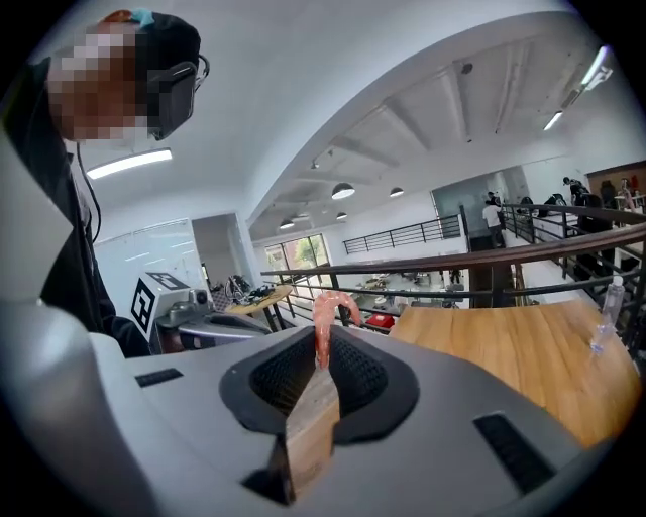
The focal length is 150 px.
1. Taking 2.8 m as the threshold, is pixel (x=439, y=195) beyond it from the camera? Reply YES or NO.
YES
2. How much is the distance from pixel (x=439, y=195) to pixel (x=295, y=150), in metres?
Estimated: 5.72 m.
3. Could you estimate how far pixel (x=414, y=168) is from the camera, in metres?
About 4.69 m.
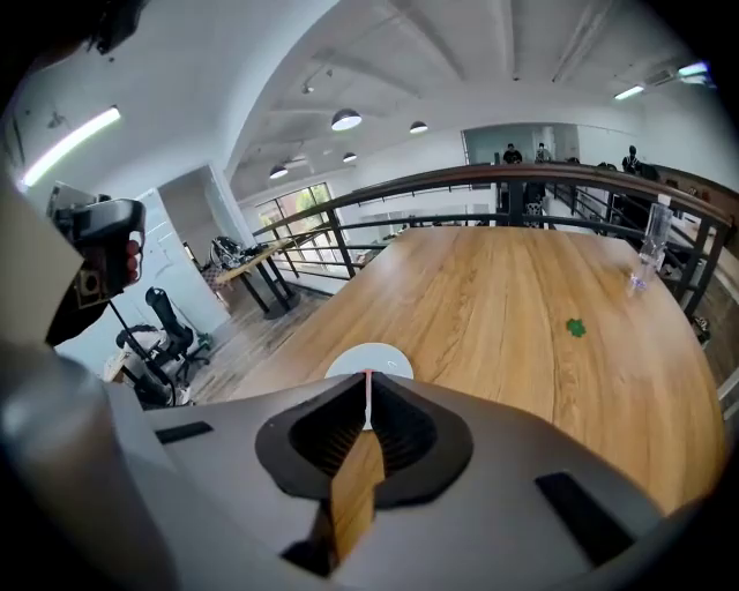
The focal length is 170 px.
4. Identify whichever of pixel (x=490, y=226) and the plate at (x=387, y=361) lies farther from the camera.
Pixel (x=490, y=226) is more distant.
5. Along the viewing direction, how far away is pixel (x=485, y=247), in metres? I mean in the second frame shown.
I'd say 0.49 m.
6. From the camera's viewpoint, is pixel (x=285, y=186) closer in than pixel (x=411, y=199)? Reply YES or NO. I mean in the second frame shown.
YES
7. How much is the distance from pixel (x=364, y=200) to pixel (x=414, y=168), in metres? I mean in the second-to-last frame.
It's about 2.49 m.
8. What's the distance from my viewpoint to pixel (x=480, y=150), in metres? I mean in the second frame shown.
Close to 3.88 m.
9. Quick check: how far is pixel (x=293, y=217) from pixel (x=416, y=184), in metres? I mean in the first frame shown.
Roughly 4.79 m.
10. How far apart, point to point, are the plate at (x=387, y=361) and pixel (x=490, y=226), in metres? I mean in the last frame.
Straight line: 0.67 m.
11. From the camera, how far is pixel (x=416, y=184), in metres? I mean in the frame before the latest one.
It's roughly 4.87 m from the lens.
